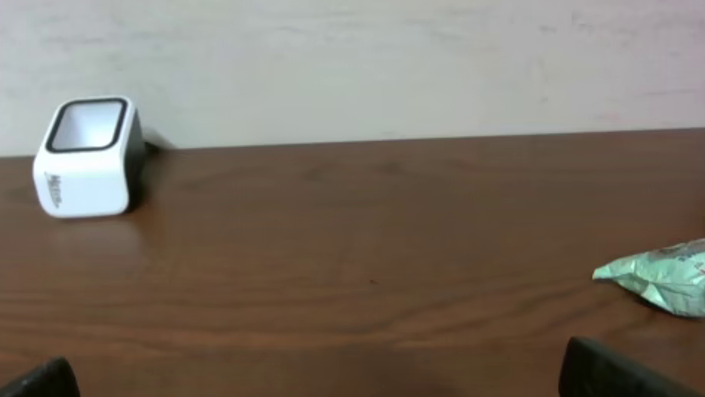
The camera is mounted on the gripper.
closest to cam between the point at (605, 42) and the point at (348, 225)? Closer: the point at (348, 225)
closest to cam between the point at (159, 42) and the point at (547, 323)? Closer: the point at (547, 323)
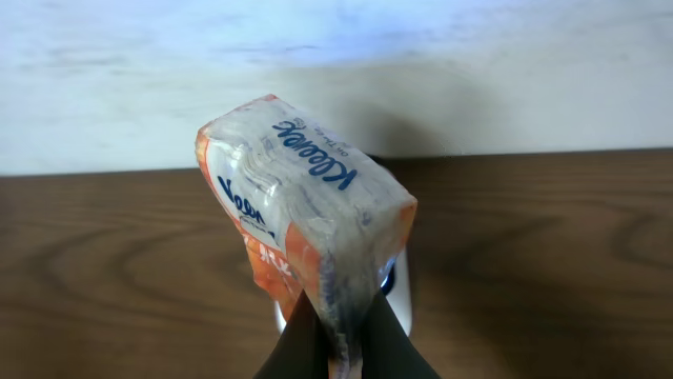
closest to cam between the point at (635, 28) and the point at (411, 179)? Closer: the point at (635, 28)
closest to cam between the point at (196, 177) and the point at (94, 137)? Closer: the point at (94, 137)
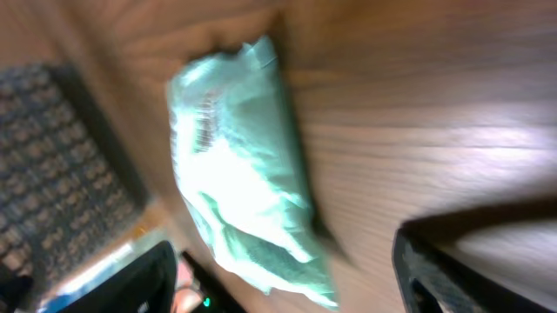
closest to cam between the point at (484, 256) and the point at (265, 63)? Closer: the point at (484, 256)
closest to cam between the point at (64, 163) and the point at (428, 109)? Closer: the point at (428, 109)
